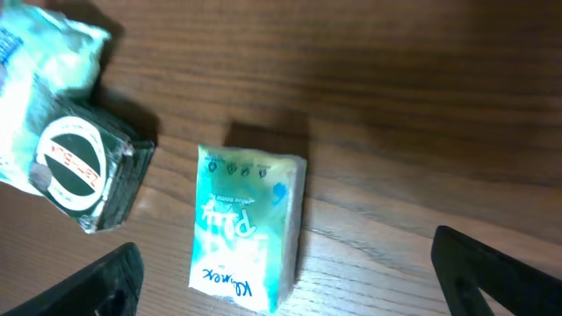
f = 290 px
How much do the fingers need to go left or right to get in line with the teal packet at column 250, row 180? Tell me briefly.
From here, 0.5 in left.

